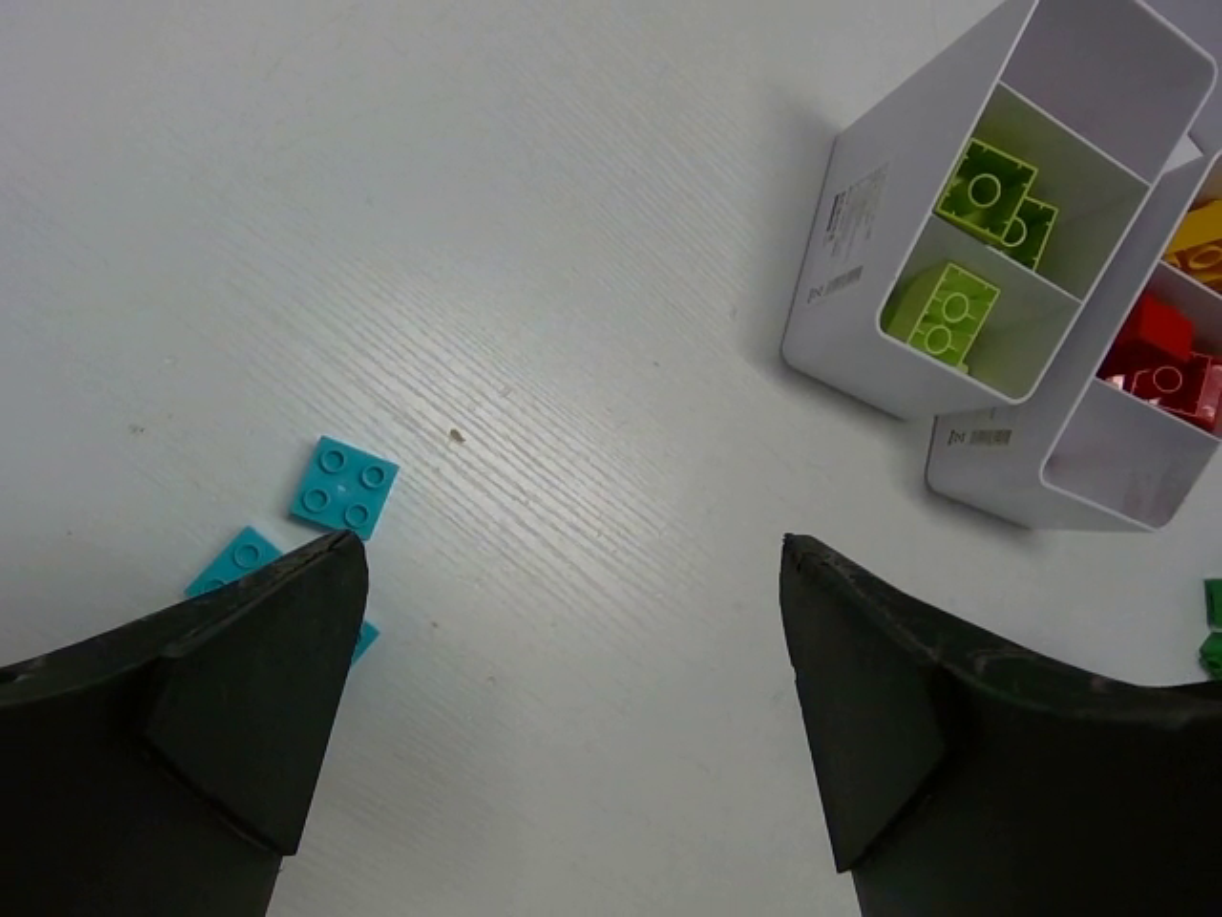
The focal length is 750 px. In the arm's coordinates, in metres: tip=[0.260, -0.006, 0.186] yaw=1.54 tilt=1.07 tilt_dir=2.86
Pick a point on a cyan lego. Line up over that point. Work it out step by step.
Cyan lego: pixel (346, 482)
Spot straight below the gripper: (416, 556)
Error right in the image ≈ -0.031 m
Error up in the image ≈ 0.028 m
Image right, in the arm's axes = (cos(yaw), sin(yaw)) = (cos(1.54), sin(1.54)) = (0.031, 1.000)
Image up, in the arm's axes = (-sin(yaw), cos(yaw)) = (-1.000, 0.031)
Move = error right × image right + error up × image up = -0.031 × (0.031, 1.000) + 0.028 × (-1.000, 0.031) = (-0.029, -0.030) m
Goal = tip + move = (0.260, -0.006) + (-0.029, -0.030) = (0.231, -0.036) m
Length of the move = √((-0.029)² + (-0.030)²) = 0.042 m
Lined up to begin with (within 0.02 m)? 0.042 ≥ 0.02, so no
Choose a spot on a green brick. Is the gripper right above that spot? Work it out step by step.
Green brick: pixel (940, 314)
Spot straight below the gripper: (416, 556)
Error right in the image ≈ 0.219 m
Error up in the image ≈ 0.110 m
Image right, in the arm's axes = (cos(yaw), sin(yaw)) = (cos(1.54), sin(1.54)) = (0.031, 1.000)
Image up, in the arm's axes = (-sin(yaw), cos(yaw)) = (-1.000, 0.031)
Move = error right × image right + error up × image up = 0.219 × (0.031, 1.000) + 0.110 × (-1.000, 0.031) = (-0.103, 0.222) m
Goal = tip + move = (0.260, -0.006) + (-0.103, 0.222) = (0.157, 0.216) m
Length of the move = √((-0.103)² + 0.222²) = 0.245 m
Lined up (within 0.02 m)? 0.245 ≥ 0.02, so no
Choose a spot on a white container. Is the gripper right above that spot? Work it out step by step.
White container: pixel (1083, 86)
Spot straight below the gripper: (416, 556)
Error right in the image ≈ 0.272 m
Error up in the image ≈ 0.212 m
Image right, in the arm's axes = (cos(yaw), sin(yaw)) = (cos(1.54), sin(1.54)) = (0.031, 1.000)
Image up, in the arm's axes = (-sin(yaw), cos(yaw)) = (-1.000, 0.031)
Move = error right × image right + error up × image up = 0.272 × (0.031, 1.000) + 0.212 × (-1.000, 0.031) = (-0.204, 0.279) m
Goal = tip + move = (0.260, -0.006) + (-0.204, 0.279) = (0.056, 0.273) m
Length of the move = √((-0.204)² + 0.279²) = 0.346 m
Lined up (within 0.02 m)? 0.346 ≥ 0.02, so no
